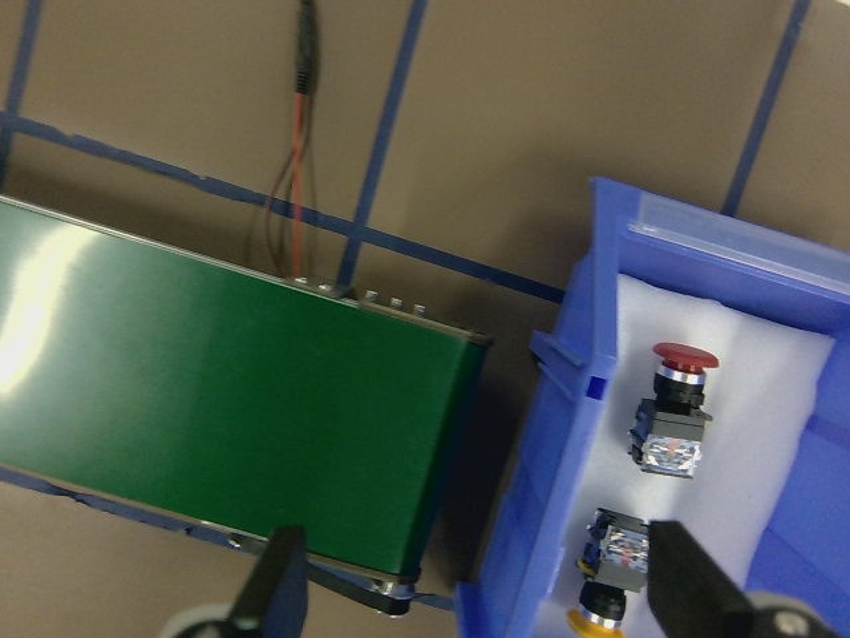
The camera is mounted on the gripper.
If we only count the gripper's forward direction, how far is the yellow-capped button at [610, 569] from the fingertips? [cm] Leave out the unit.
21.6
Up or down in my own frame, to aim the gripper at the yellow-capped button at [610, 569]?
down
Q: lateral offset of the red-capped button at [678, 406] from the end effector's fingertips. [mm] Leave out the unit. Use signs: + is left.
-141
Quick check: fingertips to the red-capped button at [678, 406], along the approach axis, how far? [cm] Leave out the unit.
21.9
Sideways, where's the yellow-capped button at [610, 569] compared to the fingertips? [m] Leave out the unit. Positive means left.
-0.102
